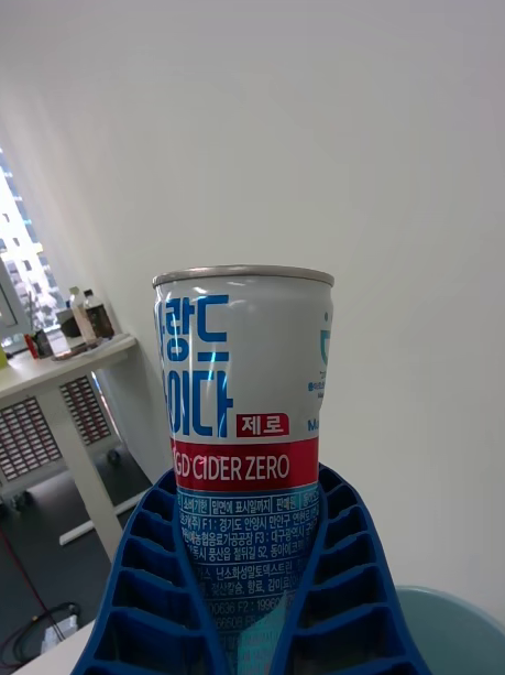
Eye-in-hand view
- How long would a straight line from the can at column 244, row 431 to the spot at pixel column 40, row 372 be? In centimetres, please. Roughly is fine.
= 134
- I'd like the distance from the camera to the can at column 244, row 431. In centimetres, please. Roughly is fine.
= 10
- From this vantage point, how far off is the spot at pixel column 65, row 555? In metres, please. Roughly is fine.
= 2.30
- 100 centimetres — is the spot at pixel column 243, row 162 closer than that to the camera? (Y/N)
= Y
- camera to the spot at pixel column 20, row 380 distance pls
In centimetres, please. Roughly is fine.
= 126
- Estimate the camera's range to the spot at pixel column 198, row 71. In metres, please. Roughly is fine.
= 0.52
